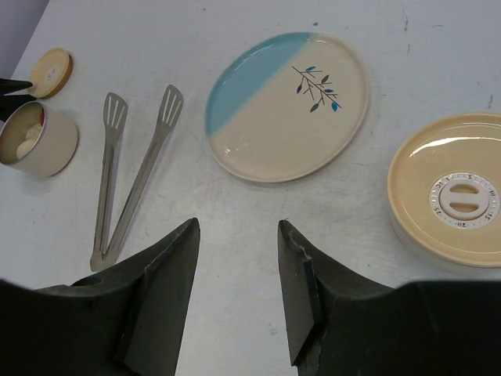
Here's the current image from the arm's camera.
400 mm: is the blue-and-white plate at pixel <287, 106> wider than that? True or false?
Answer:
False.
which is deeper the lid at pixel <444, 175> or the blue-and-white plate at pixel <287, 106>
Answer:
blue-and-white plate
